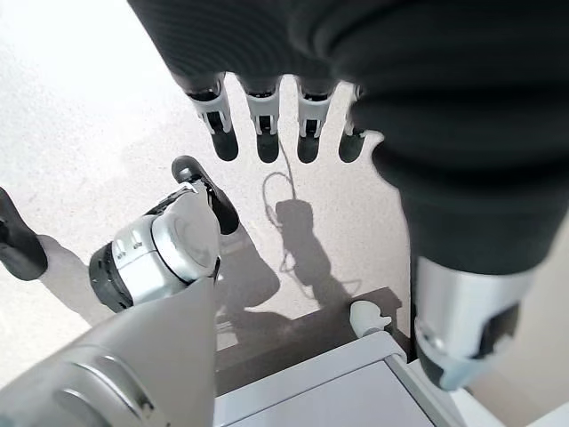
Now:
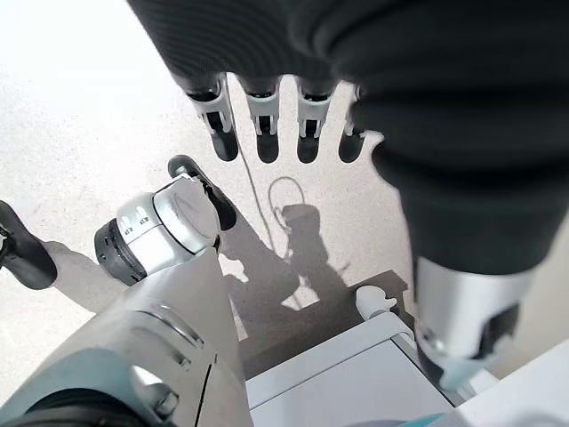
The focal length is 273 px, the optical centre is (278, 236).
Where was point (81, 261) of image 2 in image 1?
[73, 257]
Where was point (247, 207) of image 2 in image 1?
[250, 213]
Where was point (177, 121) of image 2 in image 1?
[186, 120]
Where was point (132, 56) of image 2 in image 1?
[145, 49]
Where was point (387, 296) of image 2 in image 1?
[382, 314]
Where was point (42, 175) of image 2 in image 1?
[41, 163]
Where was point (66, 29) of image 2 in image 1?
[79, 15]
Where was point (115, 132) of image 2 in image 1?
[121, 125]
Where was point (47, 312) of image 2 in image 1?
[34, 303]
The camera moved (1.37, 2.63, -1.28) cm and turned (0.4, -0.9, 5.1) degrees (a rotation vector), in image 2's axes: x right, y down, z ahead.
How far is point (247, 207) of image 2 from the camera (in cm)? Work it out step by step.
In image 1: (250, 213)
Lens distortion: small
With the camera's turn undone = (250, 213) rotated by (-0.4, 0.9, -5.1) degrees = (252, 217)
Shift in y = 217 - 207 = 10 px
Pixels from centre = 217 - 236 = -19 px
Depth = (focal length * move down - pixels from centre * move ahead) / shift = (273 * 2.63 - (-19) * (-1.28)) / 10 = (717.99 - 24.32) / 10 = 693.67 / 10 = 69.4 cm
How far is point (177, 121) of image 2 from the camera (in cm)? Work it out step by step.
In image 1: (186, 120)
Lens distortion: small
With the camera's turn undone = (186, 120) rotated by (-0.4, 0.9, -5.1) degrees = (181, 131)
Shift in y = 131 - 121 = 10 px
Pixels from centre = 131 - 236 = -105 px
Depth = (focal length * move down - pixels from centre * move ahead) / shift = (273 * 2.63 - (-105) * (-1.28)) / 10 = (717.99 - 134.4) / 10 = 583.59 / 10 = 58.4 cm
